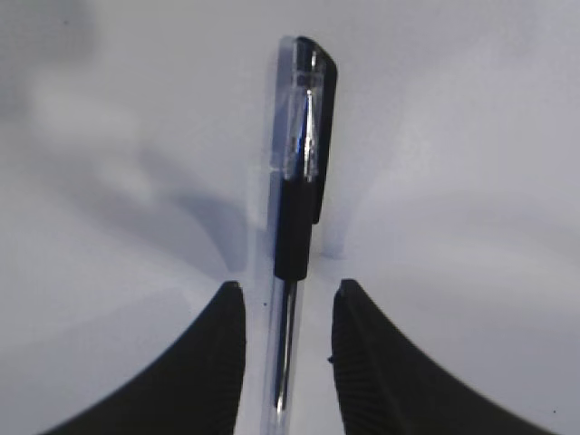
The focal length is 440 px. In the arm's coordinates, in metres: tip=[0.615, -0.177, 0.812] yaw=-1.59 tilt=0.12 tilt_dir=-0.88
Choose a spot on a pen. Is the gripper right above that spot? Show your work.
Pen: at (299, 208)
Where the gripper would land: (283, 272)
Gap right in the picture ≈ 0.006 m
Gap up in the picture ≈ 0.019 m
Picture right, in the arm's axes = (cos(yaw), sin(yaw)) = (cos(-1.59), sin(-1.59)) = (-0.019, -1.000)
Picture up, in the arm's axes = (-sin(yaw), cos(yaw)) = (1.000, -0.019)
Move = gap right · picture right + gap up · picture up = 0.006 · (-0.019, -1.000) + 0.019 · (1.000, -0.019) = (0.019, -0.006) m
Goal = tip + move = (0.615, -0.177) + (0.019, -0.006) = (0.634, -0.183) m
Length of the move = √(0.019² + (-0.006)²) = 0.01992 m
Lined up (within 0.02 m)? 0.01992 < 0.02, so yes
